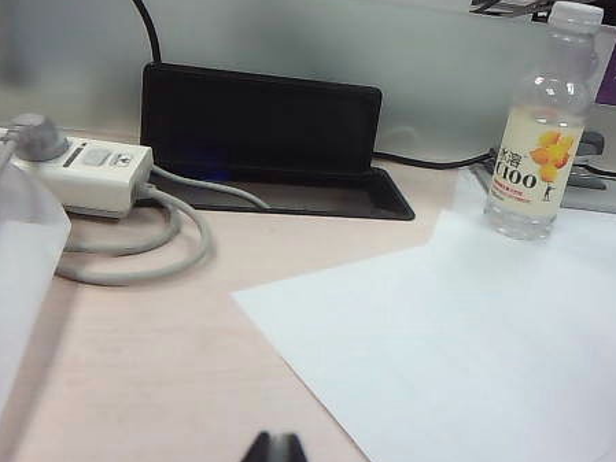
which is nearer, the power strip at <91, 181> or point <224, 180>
The power strip at <91, 181>
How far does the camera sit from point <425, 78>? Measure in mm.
~663 mm
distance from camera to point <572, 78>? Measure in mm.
~513 mm
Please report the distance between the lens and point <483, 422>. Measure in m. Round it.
~0.36 m
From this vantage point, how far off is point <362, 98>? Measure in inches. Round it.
~24 in
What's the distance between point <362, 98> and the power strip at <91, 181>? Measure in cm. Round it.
~28 cm
